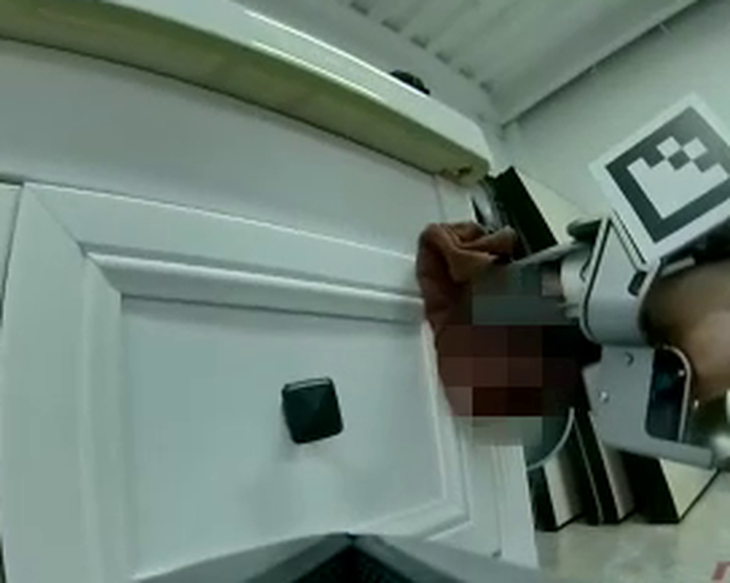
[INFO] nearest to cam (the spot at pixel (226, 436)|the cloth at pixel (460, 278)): the spot at pixel (226, 436)
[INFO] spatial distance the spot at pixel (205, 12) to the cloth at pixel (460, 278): 22.5 cm
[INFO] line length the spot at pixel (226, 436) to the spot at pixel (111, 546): 7.1 cm
